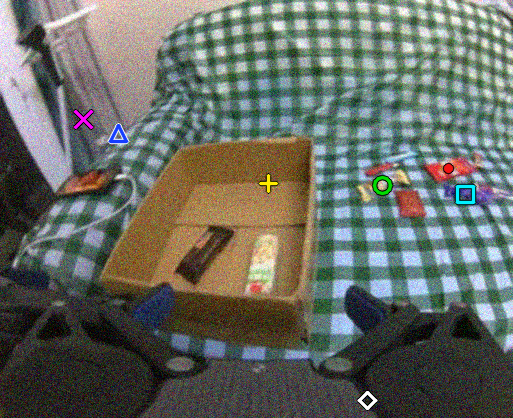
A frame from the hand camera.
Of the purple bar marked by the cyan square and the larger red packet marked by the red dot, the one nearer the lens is the purple bar.
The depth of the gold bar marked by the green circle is 516 millimeters.
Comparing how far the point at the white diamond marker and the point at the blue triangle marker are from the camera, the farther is the point at the blue triangle marker.
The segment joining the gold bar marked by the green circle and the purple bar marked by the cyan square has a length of 195 millimeters.
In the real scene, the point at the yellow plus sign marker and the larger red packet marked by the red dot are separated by 440 millimeters, point to point.
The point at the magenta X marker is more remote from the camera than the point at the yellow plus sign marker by 221 millimeters.
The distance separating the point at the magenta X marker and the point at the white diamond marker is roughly 1071 millimeters.
